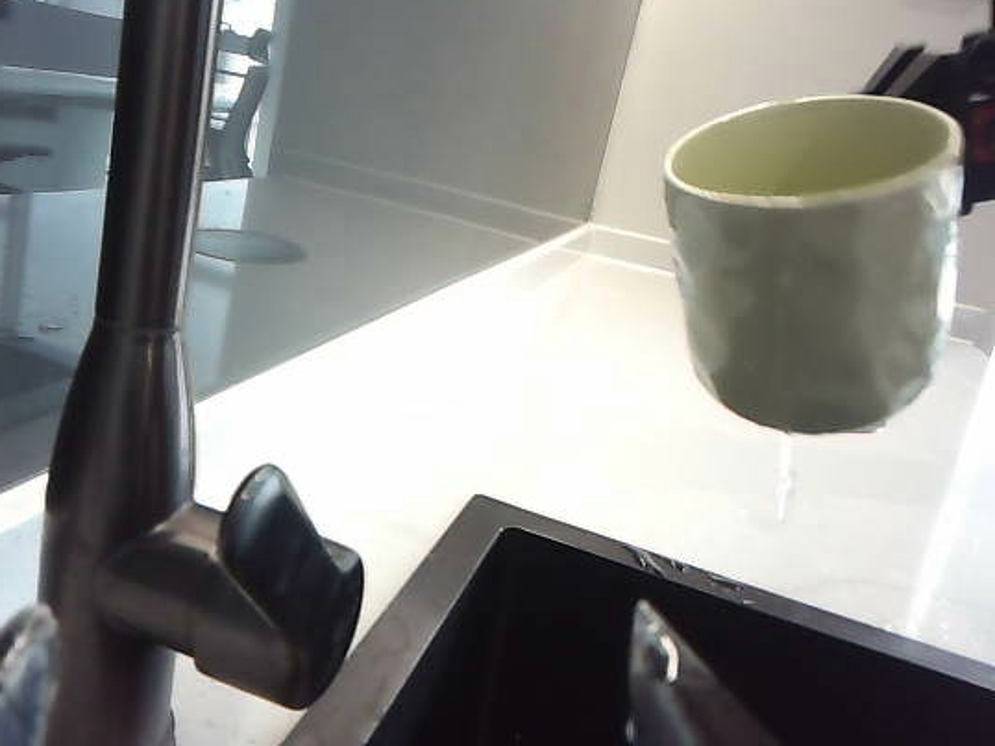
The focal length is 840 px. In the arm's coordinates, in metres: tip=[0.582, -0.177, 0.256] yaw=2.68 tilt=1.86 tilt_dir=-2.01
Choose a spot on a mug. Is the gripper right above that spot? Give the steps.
Mug: at (820, 263)
Going straight down, the gripper lands: below the image
Offset right in the image ≈ 0.133 m
Offset up in the image ≈ 0.178 m
Image right, in the arm's axes = (cos(yaw), sin(yaw)) = (cos(2.68), sin(2.68)) = (-0.895, 0.445)
Image up, in the arm's axes = (-sin(yaw), cos(yaw)) = (-0.445, -0.895)
Move = offset right × image right + offset up × image up = 0.133 × (-0.895, 0.445) + 0.178 × (-0.445, -0.895) = (-0.198, -0.100) m
Goal = tip + move = (0.582, -0.177) + (-0.198, -0.100) = (0.384, -0.277) m
Length of the move = √((-0.198)² + (-0.100)²) = 0.222 m
Lined up (within 0.02 m)? 0.222 ≥ 0.02, so no
